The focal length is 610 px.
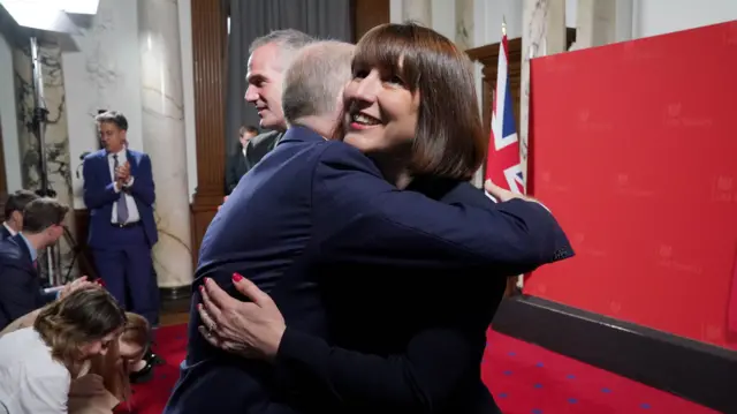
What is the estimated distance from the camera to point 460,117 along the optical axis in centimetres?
105

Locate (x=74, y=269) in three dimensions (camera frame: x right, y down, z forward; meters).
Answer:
(-2.65, 0.56, 5.51)

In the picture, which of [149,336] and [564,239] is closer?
[564,239]

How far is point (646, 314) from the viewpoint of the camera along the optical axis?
367 centimetres

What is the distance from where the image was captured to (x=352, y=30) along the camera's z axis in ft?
22.8

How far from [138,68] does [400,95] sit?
535 cm

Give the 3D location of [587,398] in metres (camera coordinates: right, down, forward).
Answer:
(1.23, 1.07, 3.43)

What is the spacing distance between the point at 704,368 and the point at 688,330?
0.75ft

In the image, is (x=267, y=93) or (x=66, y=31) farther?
(x=66, y=31)

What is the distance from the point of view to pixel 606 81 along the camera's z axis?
3.83m

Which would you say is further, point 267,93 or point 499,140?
point 499,140

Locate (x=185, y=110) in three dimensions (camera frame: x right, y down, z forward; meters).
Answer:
(-1.79, -0.95, 6.01)

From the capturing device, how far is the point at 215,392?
1.01 metres

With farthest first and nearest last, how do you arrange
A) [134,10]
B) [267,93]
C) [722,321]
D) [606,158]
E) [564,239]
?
[134,10] > [606,158] > [722,321] > [267,93] > [564,239]

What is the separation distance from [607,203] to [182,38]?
421 centimetres

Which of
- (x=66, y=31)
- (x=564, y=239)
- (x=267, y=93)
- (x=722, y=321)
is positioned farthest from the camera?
(x=66, y=31)

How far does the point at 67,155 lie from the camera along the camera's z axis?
17.3 ft

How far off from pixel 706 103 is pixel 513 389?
6.22ft

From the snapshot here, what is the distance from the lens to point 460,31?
6.44 metres

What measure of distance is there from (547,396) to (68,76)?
4829 mm

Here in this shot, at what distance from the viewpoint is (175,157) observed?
536 centimetres

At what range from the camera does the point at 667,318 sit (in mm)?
3547

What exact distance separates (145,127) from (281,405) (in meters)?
4.74
